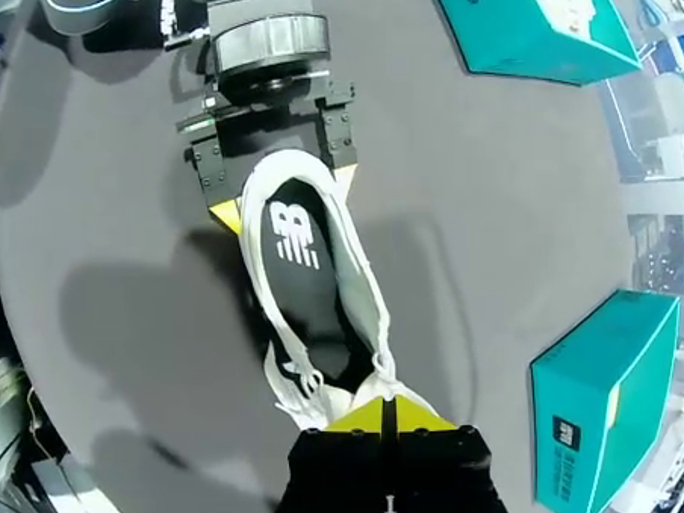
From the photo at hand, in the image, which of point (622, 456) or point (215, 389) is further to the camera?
point (622, 456)

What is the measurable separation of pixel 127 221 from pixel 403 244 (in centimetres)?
27.5

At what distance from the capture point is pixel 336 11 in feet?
0.96

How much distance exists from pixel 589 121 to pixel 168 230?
0.65 metres

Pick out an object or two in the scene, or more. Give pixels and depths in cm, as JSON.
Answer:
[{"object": "dark insole", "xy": [301, 229], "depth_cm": 25.6}]

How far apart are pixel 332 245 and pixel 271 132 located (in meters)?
0.13

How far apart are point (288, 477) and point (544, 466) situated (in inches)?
17.15

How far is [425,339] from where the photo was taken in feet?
1.10

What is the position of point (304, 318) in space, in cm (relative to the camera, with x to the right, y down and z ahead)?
(-3.1, 5.1, 26.3)

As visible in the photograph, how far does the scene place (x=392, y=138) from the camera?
0.32m

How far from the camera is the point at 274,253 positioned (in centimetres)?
25.3

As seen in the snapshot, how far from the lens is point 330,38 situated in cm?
29.3

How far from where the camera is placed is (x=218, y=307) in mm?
278

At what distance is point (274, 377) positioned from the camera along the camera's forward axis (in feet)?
0.91

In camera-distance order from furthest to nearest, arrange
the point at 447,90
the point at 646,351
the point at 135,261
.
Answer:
the point at 646,351
the point at 447,90
the point at 135,261

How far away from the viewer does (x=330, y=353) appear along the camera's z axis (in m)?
0.27

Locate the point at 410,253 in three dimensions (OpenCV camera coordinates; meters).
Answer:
(0.071, -0.004, 0.326)
